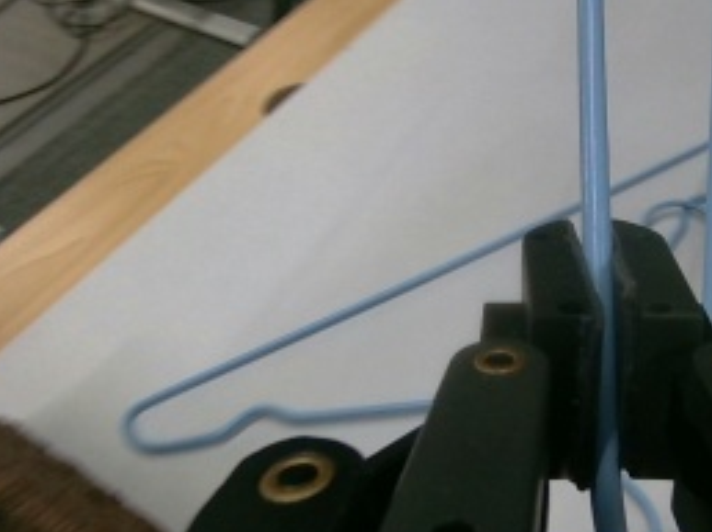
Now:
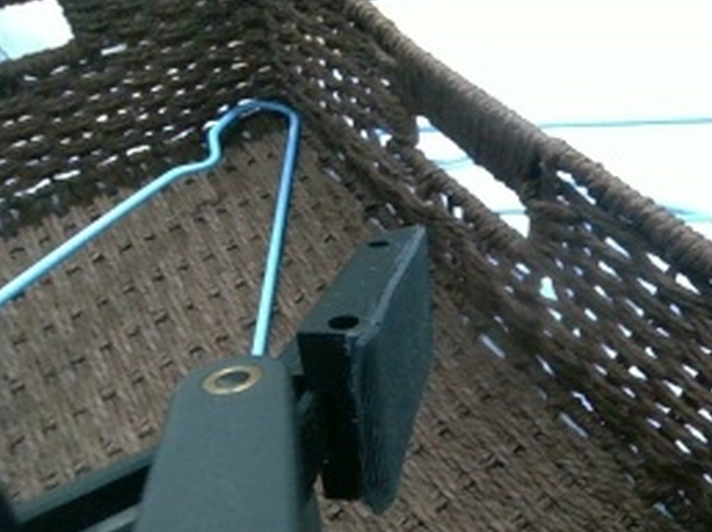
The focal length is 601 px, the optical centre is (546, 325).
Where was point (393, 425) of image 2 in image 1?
on the gripper
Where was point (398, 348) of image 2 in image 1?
on the gripper
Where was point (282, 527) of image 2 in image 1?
on the gripper
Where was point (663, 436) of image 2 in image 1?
out of view
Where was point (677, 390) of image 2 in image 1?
out of view
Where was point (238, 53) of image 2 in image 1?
out of view
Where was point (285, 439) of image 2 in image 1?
on the gripper
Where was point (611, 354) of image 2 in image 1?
out of view
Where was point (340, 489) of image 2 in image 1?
on the gripper
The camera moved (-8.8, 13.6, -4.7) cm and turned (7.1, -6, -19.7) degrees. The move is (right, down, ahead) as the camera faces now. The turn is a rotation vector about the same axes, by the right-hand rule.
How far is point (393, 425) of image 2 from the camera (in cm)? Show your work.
Same point in image 1: it moves with the camera, so can't triangulate
Depth: about 8.8 cm
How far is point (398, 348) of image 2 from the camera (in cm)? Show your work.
Same point in image 1: it moves with the camera, so can't triangulate
Depth: about 8.9 cm
